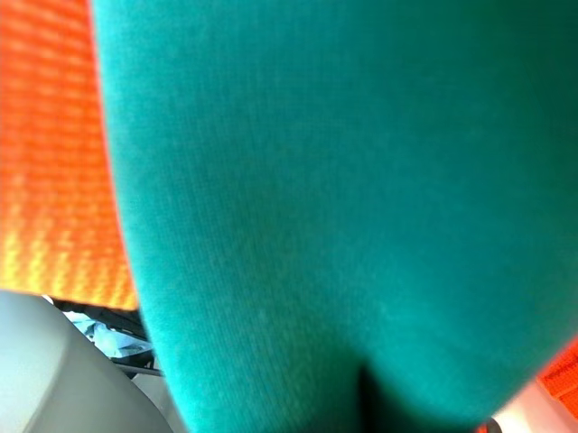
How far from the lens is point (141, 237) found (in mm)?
56

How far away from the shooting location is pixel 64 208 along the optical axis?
0.07 metres

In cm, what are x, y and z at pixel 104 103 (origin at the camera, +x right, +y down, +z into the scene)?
(-2.7, -1.7, 5.2)

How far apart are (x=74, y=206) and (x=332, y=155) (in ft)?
0.17

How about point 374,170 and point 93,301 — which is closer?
point 374,170

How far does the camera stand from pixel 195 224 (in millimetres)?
53

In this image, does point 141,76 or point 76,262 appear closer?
point 141,76

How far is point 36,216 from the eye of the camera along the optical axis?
7.0 centimetres

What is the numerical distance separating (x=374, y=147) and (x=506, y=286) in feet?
0.10

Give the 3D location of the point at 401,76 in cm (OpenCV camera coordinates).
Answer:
(1.7, -2.0, 5.1)

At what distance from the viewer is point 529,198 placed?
0.05 metres

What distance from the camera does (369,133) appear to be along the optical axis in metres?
0.05

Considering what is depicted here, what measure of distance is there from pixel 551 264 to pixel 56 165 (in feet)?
0.29

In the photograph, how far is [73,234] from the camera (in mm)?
72

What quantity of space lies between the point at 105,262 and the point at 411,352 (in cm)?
6.1

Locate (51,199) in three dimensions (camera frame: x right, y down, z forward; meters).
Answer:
(-0.046, -0.003, 0.070)

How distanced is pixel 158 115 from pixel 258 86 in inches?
0.58

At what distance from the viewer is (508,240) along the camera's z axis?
55 mm

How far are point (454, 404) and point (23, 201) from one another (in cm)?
8.9

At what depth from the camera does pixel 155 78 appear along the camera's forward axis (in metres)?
0.05
